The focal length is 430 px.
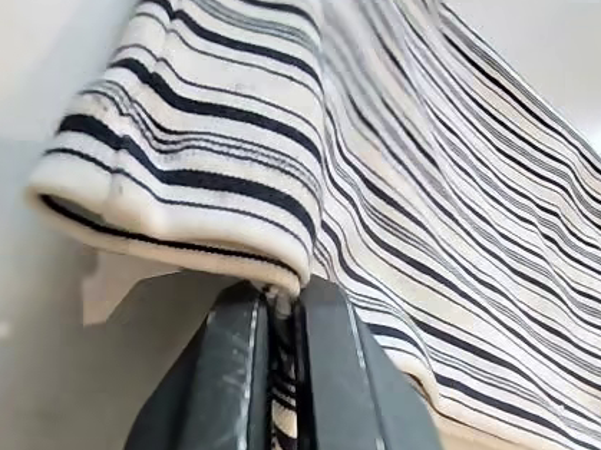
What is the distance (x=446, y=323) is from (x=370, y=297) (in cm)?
4.3

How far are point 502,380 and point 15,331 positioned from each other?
0.16 meters

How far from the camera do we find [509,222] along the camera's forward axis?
23.9cm

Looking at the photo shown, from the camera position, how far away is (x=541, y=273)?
23.9 centimetres

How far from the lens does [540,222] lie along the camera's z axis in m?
0.26

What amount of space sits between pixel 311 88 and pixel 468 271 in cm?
11.7

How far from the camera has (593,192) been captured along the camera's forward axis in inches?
12.51

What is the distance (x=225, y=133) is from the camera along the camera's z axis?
0.09m

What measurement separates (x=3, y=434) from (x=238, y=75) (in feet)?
0.30

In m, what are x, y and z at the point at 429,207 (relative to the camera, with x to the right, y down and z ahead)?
(0.054, -0.007, 0.186)

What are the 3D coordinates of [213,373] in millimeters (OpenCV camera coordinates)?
(-13, 22, 62)

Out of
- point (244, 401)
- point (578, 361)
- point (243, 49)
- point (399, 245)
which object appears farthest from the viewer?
point (578, 361)

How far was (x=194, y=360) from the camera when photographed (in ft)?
0.21

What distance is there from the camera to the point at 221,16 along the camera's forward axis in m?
0.12

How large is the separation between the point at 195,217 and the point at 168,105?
1.22 inches

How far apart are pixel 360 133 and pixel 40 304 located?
0.412 feet

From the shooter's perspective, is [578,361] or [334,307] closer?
[334,307]

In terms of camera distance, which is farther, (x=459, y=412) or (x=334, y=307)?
(x=459, y=412)

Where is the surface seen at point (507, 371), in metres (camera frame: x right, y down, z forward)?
(0.082, 0.059, 0.173)

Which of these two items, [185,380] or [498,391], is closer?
[185,380]

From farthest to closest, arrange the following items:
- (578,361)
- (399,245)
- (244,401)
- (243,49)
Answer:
(578,361)
(399,245)
(243,49)
(244,401)

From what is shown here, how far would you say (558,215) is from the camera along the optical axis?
0.915 feet

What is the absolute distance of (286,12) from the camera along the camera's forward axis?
125 mm
